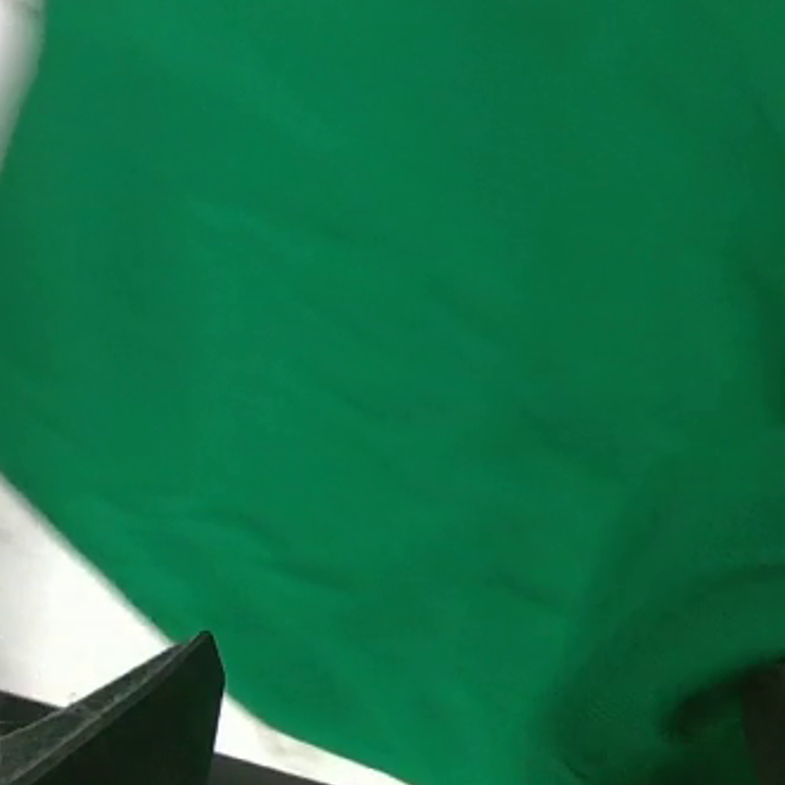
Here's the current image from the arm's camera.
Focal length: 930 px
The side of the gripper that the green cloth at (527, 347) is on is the right.
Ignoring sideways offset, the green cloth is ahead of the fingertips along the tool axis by 0.149 m.
